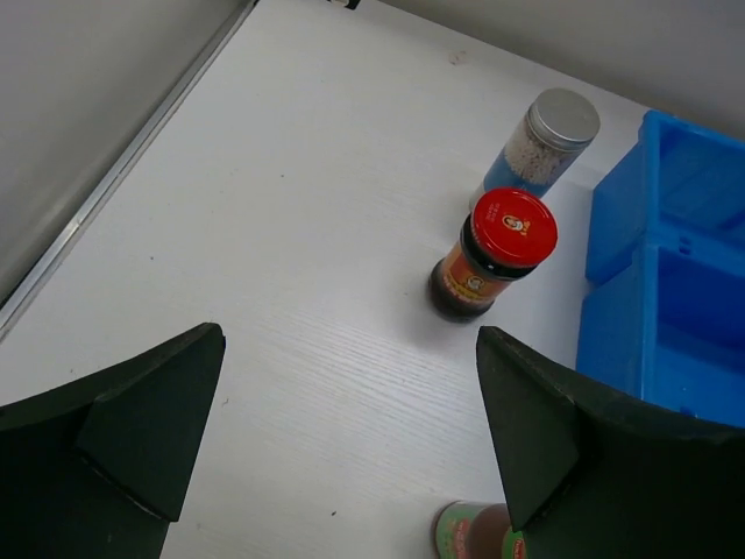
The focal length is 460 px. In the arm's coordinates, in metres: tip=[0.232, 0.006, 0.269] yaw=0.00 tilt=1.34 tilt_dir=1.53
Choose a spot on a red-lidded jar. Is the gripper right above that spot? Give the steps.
Red-lidded jar: at (508, 233)
Going straight down, the gripper lands at: (299, 437)
Gap right in the image ≈ 0.134 m
Gap up in the image ≈ 0.129 m
Image right, in the arm's axes = (cos(yaw), sin(yaw)) = (cos(0.00), sin(0.00)) = (1.000, 0.000)
Image up, in the arm's axes = (-sin(yaw), cos(yaw)) = (0.000, 1.000)
Move = gap right × image right + gap up × image up = 0.134 × (1.000, 0.000) + 0.129 × (0.000, 1.000) = (0.134, 0.129) m
New position = tip + move = (0.232, 0.006) + (0.134, 0.129) = (0.366, 0.135) m
Length of the move = √(0.134² + 0.129²) = 0.186 m
Lined up (within 0.02 m)? 0.186 ≥ 0.02, so no
